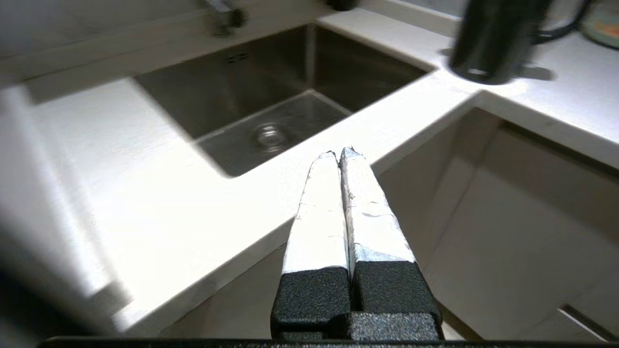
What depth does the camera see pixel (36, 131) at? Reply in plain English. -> It's roughly 0.467 m from the lens.
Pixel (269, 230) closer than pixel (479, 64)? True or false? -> True.
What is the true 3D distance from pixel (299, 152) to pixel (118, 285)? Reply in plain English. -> About 0.266 m, straight-line.
